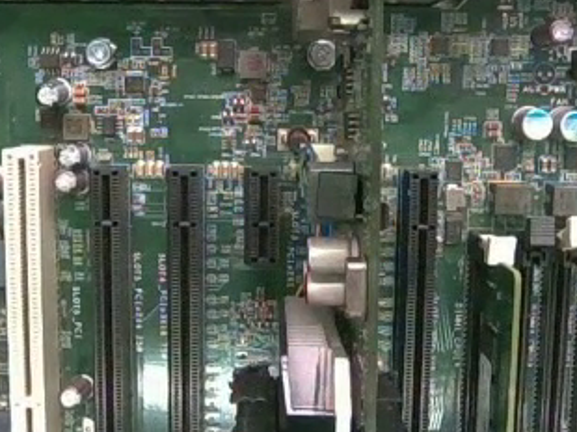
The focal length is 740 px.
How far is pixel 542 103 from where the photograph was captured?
0.640 feet

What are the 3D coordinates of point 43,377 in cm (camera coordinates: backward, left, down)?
(-19.2, 6.4, 4.2)

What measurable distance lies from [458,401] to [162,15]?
0.433 feet

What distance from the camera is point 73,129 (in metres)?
0.193

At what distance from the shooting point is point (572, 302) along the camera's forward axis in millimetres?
201

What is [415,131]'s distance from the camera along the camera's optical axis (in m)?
0.196

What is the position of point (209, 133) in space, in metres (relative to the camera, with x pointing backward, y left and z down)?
(-0.195, 0.021, -0.022)

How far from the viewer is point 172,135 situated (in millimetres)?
195

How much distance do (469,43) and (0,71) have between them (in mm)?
125

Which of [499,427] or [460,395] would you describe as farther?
[460,395]

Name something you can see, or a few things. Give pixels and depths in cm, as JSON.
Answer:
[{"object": "green motherboard", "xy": [183, 99], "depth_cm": 19.4}]

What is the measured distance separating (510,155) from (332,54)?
5.5 cm

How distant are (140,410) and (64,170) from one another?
7.0 centimetres

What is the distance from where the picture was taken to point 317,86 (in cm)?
19.4

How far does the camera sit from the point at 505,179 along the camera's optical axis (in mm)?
198

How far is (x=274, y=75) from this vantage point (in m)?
0.193
